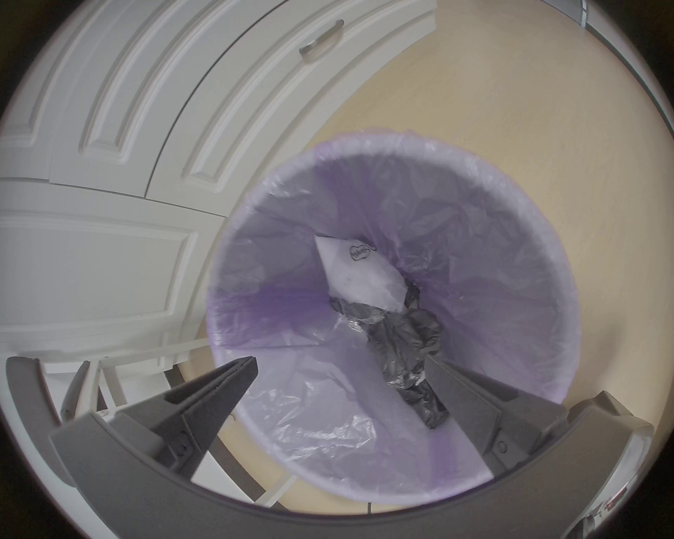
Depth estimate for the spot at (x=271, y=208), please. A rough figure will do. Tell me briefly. About 0.11 meters.
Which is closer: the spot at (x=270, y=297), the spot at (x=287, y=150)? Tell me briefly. The spot at (x=270, y=297) is closest.
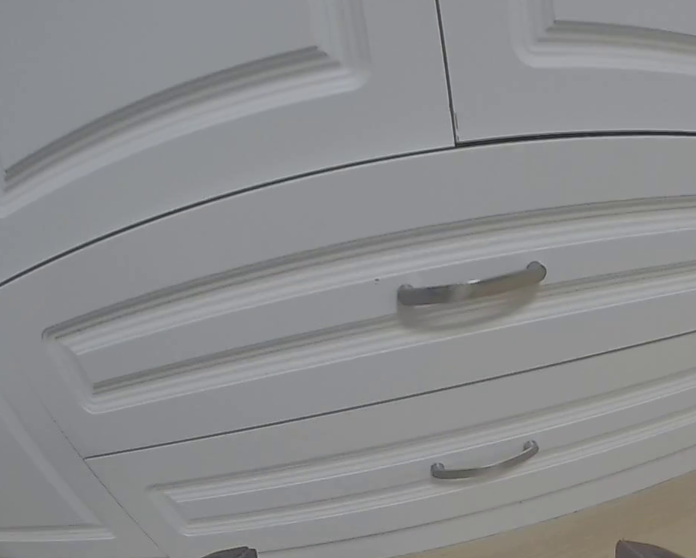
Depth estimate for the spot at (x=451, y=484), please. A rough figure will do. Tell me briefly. About 0.35 meters.
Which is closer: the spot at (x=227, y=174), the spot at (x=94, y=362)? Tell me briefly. The spot at (x=227, y=174) is closest.
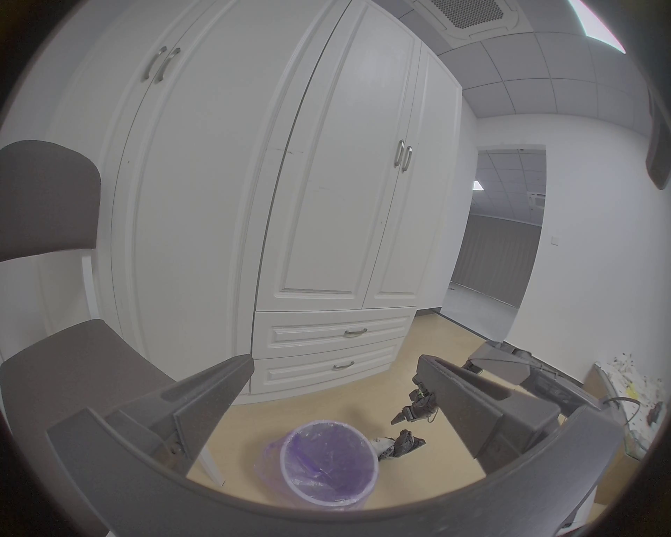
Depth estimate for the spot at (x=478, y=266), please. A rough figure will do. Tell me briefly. About 4.74 meters.
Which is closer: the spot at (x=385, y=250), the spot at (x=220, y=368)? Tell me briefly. The spot at (x=220, y=368) is closest.
